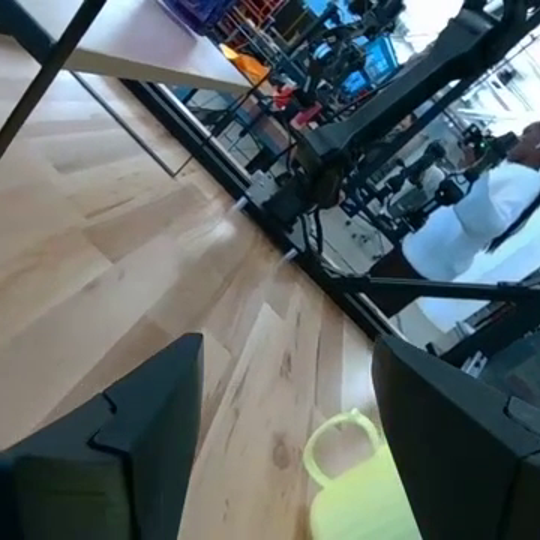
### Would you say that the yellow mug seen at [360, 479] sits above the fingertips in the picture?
no

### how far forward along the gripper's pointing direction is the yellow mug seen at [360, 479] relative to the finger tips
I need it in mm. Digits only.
164

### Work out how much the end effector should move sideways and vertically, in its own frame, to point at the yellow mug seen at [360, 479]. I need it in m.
right: 0.062, down: 0.187

